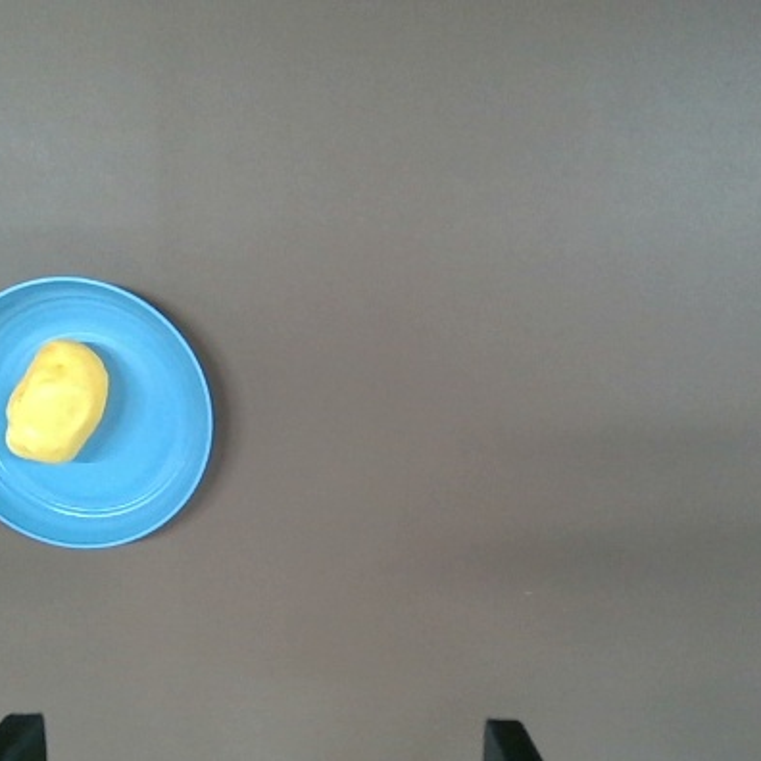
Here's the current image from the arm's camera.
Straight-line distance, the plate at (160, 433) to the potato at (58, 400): 0.078 meters.
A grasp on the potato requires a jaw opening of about 0.057 meters.
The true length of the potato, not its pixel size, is 0.088 meters.
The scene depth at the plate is 0.547 meters.
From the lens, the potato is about 0.499 meters away.
